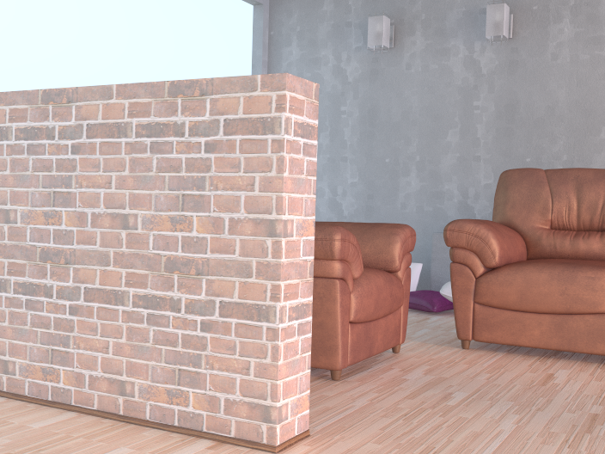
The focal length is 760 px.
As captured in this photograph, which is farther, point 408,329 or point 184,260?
point 408,329

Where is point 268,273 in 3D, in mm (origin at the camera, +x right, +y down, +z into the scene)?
(-95, 129, 2129)

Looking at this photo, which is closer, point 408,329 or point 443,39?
point 408,329

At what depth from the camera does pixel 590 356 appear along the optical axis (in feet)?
12.3

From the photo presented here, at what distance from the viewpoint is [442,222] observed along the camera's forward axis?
5660 millimetres

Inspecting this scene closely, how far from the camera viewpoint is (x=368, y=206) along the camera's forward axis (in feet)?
19.5

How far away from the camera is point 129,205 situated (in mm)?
2359

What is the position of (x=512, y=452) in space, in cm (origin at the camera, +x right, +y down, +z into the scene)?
(61, 65, 220)

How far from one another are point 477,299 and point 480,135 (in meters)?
2.07

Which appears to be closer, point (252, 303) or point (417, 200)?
point (252, 303)

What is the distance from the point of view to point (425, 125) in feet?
18.8

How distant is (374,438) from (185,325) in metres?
0.66

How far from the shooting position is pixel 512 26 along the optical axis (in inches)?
213

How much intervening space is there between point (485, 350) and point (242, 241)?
6.79 feet

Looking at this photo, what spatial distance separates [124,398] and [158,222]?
22.5 inches

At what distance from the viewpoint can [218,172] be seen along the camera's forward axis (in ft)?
7.23

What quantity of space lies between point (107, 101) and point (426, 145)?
366cm

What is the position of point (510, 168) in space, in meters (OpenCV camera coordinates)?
(1.47, -0.42, 5.43)

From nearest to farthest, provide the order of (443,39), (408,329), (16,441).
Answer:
(16,441)
(408,329)
(443,39)

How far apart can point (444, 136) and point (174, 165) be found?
370 cm

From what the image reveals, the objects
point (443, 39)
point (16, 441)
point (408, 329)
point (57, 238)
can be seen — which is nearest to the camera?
point (16, 441)

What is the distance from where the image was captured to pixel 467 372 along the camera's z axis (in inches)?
129

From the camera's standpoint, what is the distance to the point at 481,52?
18.1 feet
